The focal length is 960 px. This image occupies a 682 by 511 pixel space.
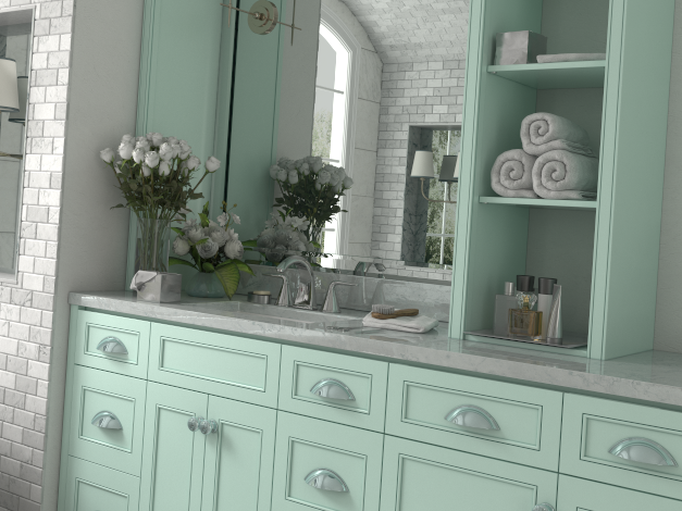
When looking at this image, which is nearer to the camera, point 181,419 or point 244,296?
point 181,419

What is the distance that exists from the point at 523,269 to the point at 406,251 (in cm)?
48

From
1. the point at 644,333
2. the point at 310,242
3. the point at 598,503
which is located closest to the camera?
the point at 598,503

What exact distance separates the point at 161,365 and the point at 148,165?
0.74 meters

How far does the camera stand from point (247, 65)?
4.14m

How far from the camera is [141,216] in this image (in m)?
3.90

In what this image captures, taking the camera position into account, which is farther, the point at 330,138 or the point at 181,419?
the point at 330,138

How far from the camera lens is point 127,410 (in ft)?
11.5

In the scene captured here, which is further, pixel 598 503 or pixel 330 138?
pixel 330 138

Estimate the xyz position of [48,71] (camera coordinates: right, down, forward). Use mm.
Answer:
(-1143, -720, 3678)

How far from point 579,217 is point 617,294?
1.66 feet

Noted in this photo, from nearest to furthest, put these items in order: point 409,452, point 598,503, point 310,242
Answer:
point 598,503 → point 409,452 → point 310,242

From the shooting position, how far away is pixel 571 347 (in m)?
2.85

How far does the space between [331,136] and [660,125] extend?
132 cm

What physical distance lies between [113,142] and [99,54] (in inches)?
14.0

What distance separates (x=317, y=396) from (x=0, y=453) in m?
1.55

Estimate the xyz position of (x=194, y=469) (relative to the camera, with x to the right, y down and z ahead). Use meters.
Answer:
(-0.50, 0.73, 3.32)

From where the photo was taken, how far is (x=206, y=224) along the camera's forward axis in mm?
3878

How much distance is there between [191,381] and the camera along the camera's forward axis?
333 centimetres

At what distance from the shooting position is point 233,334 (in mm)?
3280

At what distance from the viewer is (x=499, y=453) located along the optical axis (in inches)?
105

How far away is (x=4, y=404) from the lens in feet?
12.5

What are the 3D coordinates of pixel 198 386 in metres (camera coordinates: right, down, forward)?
(-0.49, 0.45, 3.31)
